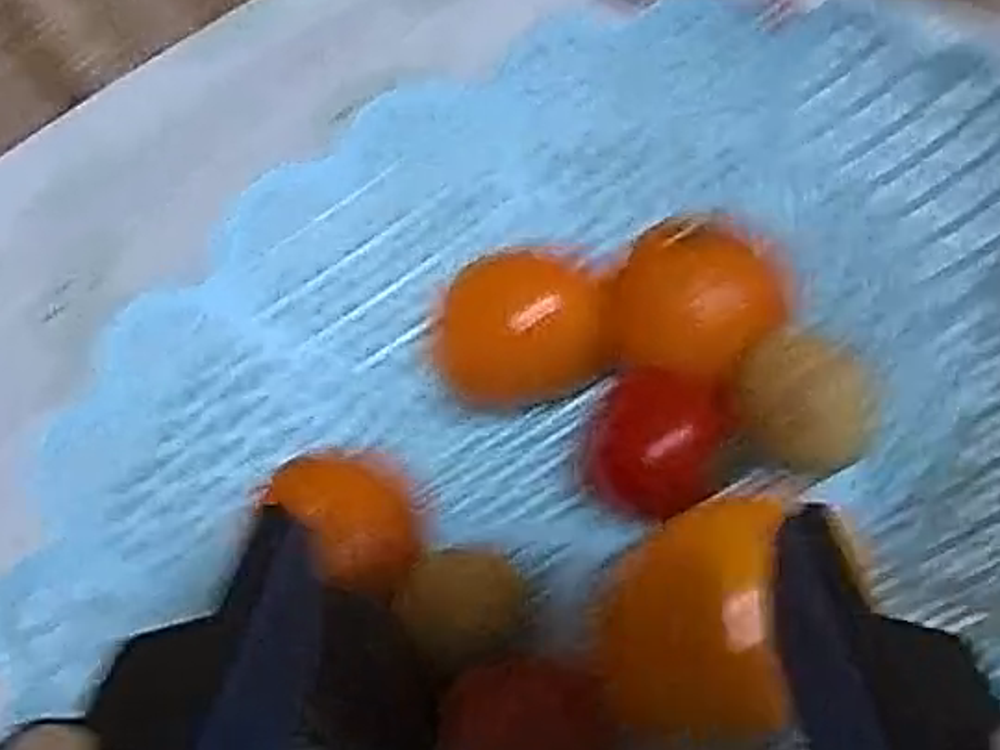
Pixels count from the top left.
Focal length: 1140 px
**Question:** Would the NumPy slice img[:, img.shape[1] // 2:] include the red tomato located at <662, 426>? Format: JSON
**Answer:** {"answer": "yes"}

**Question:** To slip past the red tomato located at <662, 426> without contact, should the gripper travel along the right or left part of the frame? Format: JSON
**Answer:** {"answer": "left"}

